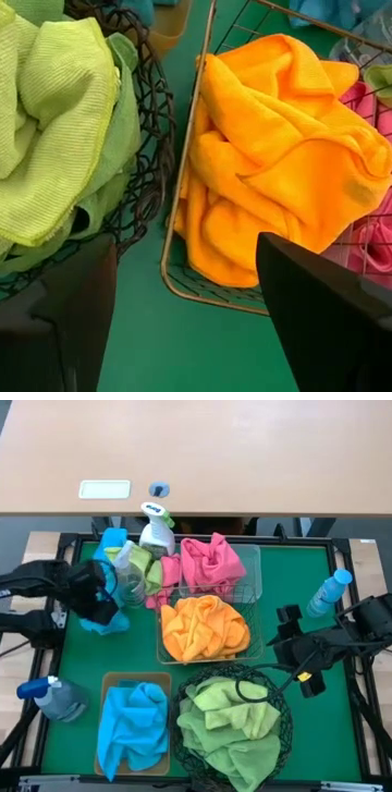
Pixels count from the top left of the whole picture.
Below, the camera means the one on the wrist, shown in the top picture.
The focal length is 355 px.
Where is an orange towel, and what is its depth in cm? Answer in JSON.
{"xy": [283, 154], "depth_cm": 29.4}
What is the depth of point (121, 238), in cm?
33.5
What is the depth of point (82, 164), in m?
0.227
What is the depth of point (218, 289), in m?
0.385
